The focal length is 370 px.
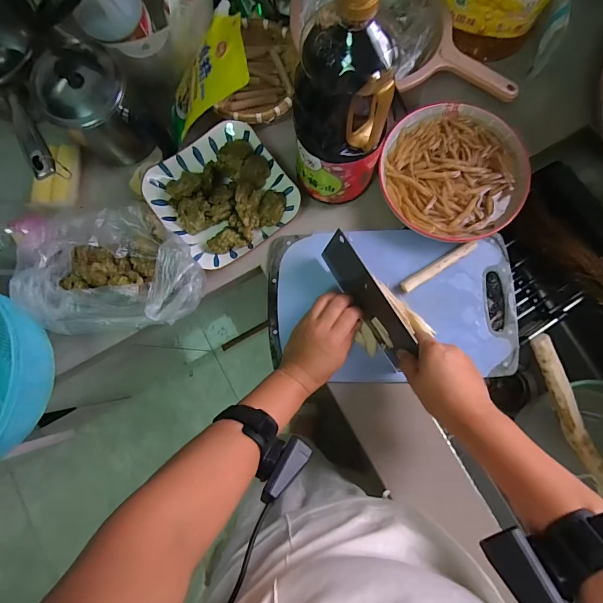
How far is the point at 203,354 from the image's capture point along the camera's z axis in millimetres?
1287

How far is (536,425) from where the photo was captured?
0.62 metres

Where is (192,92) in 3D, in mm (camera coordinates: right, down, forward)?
(-146, -280, 490)

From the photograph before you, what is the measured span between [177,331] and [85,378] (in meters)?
0.29

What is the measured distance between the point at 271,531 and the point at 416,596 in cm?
17.8

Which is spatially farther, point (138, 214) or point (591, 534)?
point (138, 214)

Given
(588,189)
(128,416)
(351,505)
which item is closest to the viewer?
(351,505)

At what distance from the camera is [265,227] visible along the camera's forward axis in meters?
0.53

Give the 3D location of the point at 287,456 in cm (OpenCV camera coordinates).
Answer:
(-1.6, 17.1, 40.2)

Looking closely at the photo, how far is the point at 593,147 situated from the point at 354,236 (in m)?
0.40

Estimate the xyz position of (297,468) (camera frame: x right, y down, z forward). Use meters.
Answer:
(-0.004, 0.181, 0.396)

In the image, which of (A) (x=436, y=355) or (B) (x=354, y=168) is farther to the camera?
(B) (x=354, y=168)

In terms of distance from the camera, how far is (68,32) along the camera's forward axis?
49.1cm

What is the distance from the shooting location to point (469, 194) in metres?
0.51

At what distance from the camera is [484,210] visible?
50.8cm

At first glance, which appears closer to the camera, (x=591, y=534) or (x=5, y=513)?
(x=591, y=534)

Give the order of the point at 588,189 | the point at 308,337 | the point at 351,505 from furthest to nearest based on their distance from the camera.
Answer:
the point at 588,189, the point at 308,337, the point at 351,505

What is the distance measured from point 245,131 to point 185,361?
934 mm

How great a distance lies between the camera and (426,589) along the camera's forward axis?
0.28 meters

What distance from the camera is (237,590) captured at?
0.33 m

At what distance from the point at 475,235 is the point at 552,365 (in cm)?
23.4

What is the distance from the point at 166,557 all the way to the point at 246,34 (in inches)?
26.45

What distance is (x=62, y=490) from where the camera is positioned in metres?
1.14
